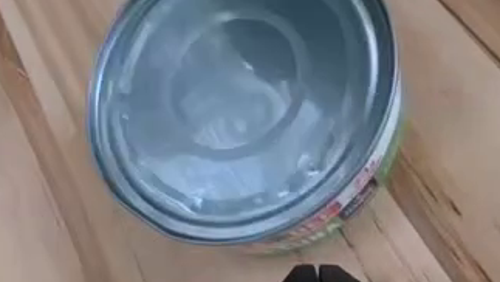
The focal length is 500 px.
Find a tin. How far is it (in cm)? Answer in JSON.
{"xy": [245, 87], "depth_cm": 12.6}
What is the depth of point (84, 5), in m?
0.195
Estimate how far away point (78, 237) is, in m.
0.173
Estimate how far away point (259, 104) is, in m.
0.125
